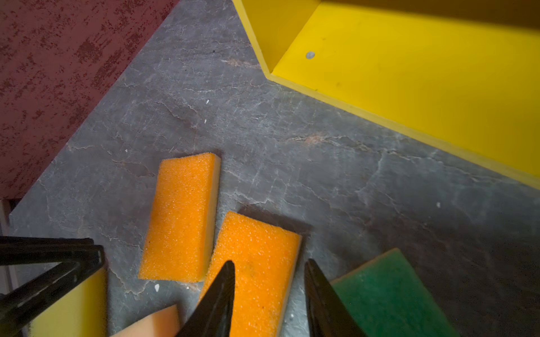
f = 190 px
If the orange sponge at column 177, row 253 got shoved toward the green sponge at column 387, row 300, would it move to the right from the camera's view? Answer in JSON. -> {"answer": "yes"}
If a sonar at the camera pinged, whose echo would come back first, the orange sponge at column 177, row 253 or the green sponge at column 387, row 300? Answer in JSON. -> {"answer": "the green sponge"}
If this photo were flipped vertically, which side of the orange sponge at column 177, row 253 would the green sponge at column 387, row 300 appear on, left or right? Answer in JSON. -> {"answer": "right"}
